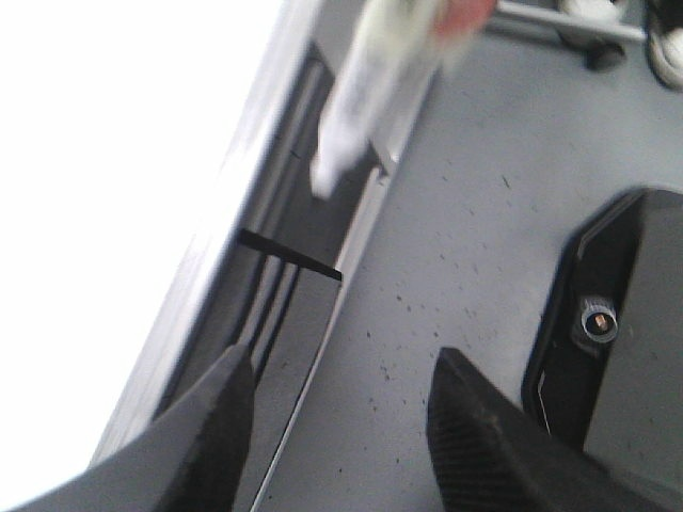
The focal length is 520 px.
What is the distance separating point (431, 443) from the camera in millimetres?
110

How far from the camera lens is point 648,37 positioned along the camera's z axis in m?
1.035

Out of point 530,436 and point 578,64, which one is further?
point 578,64

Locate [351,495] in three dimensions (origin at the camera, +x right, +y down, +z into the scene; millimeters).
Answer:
(18, 500, 1016)

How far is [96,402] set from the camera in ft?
0.861

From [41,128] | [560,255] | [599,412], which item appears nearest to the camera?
[41,128]

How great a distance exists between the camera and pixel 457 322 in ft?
3.365

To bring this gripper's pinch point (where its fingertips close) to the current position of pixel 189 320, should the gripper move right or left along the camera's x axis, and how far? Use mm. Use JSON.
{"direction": "left", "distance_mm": 80}

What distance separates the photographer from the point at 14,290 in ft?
0.779

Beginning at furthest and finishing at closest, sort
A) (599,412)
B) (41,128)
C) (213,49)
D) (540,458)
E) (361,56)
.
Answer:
1. (599,412)
2. (213,49)
3. (41,128)
4. (361,56)
5. (540,458)

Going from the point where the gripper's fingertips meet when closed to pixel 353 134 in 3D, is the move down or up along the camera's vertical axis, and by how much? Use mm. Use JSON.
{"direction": "up", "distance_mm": 61}

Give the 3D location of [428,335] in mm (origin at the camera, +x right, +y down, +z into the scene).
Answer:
(169, 198, 1035)

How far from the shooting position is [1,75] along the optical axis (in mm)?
224

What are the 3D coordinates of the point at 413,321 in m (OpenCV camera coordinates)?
(0.142, 0.173, 1.046)

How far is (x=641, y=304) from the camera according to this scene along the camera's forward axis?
0.760 m

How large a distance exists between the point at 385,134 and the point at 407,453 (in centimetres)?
65.9

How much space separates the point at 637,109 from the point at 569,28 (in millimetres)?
205

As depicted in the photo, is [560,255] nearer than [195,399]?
No

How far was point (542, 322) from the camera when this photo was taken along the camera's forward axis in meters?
0.970

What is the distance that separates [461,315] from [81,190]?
0.874 m

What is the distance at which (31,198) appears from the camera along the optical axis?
0.775ft

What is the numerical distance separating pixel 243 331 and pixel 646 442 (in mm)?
520

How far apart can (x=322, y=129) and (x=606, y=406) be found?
76.7 centimetres

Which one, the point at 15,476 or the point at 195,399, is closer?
the point at 195,399

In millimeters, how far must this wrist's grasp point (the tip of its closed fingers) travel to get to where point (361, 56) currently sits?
81

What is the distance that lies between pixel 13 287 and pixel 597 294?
33.43 inches

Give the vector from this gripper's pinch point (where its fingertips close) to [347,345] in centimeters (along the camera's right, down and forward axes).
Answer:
(1.1, 19.2, 95.4)
